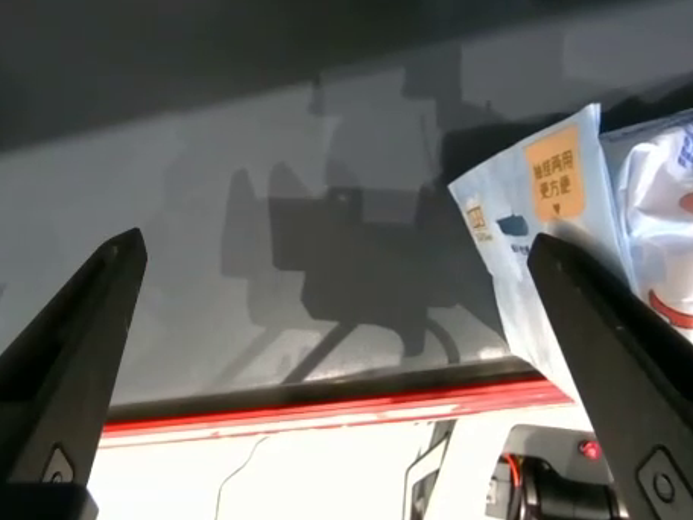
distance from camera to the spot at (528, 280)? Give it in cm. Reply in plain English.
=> The distance between the lens and the spot at (528, 280) is 15.4 centimetres.
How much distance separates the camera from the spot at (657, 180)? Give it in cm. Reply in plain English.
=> The z-distance from the camera to the spot at (657, 180) is 10.9 centimetres.
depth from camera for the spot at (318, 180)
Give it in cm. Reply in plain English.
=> Along the camera's viewing axis, the spot at (318, 180) is 22.1 centimetres out.
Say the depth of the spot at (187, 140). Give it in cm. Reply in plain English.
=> The distance between the lens and the spot at (187, 140) is 22.9 centimetres.
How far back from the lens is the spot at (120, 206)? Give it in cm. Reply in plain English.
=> Looking through the camera, the spot at (120, 206) is about 23.1 centimetres away.
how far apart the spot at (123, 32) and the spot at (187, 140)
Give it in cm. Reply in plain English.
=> The Euclidean distance from the spot at (123, 32) to the spot at (187, 140) measures 6.5 centimetres.
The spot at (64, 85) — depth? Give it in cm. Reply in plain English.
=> The spot at (64, 85) appears at a camera distance of 23.8 centimetres.
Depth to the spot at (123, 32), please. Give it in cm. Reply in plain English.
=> From the look of it, the spot at (123, 32) is 23.6 centimetres from the camera.
